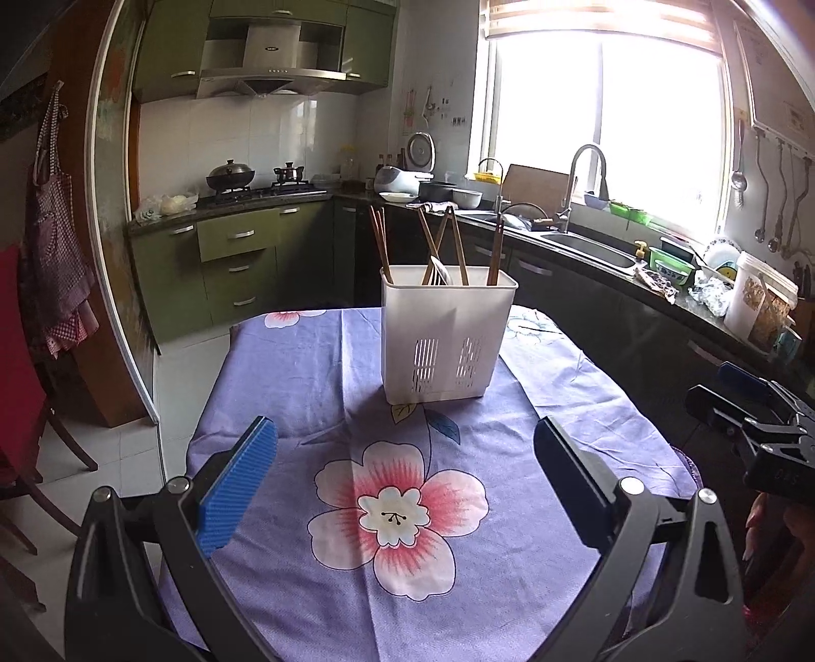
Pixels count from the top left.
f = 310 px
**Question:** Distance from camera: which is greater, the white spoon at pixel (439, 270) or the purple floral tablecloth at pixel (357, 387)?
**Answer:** The purple floral tablecloth

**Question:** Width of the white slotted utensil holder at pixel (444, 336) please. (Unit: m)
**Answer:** 0.14 m

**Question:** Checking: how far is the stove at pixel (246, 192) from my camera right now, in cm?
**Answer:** 171 cm

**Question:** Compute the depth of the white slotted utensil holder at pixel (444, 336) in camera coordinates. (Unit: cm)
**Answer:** 34 cm

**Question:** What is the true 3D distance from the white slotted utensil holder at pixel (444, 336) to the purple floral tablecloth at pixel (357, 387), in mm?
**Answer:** 141 mm

